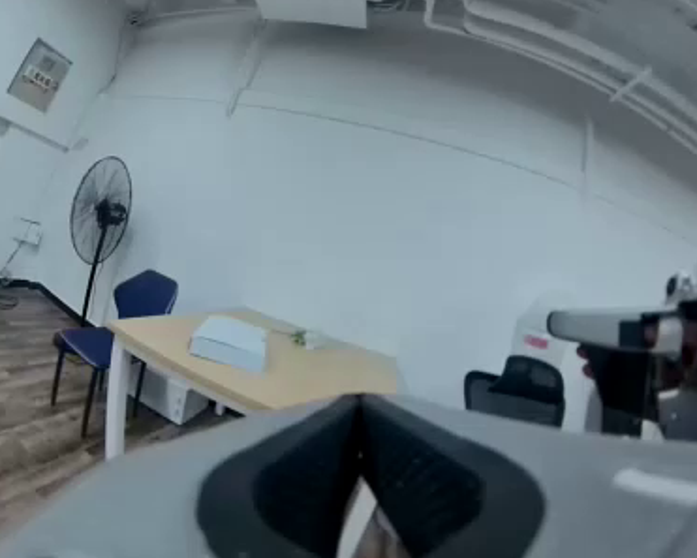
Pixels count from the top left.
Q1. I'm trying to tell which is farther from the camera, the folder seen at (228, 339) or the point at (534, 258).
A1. the point at (534, 258)

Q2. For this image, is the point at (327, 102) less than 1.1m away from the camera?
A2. no

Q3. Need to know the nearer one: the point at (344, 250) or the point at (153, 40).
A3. the point at (344, 250)

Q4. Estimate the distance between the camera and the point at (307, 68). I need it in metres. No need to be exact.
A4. 2.0m

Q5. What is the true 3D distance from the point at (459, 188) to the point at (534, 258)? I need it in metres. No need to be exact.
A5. 0.7m

